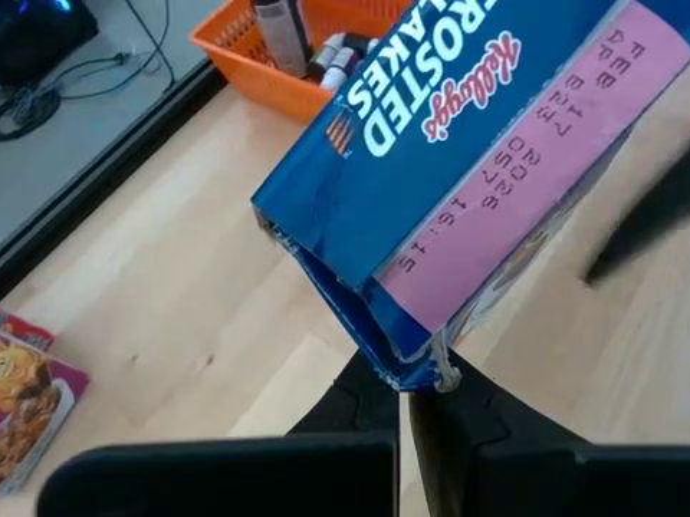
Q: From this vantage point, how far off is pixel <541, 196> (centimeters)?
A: 6.6 centimeters
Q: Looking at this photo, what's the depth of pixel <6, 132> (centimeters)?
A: 187.6 centimeters
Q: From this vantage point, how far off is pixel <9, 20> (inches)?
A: 74.2 inches
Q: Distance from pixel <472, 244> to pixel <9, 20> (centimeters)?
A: 245.7 centimeters
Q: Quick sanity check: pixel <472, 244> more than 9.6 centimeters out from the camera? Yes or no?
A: no
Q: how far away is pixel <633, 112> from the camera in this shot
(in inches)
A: 2.5 inches
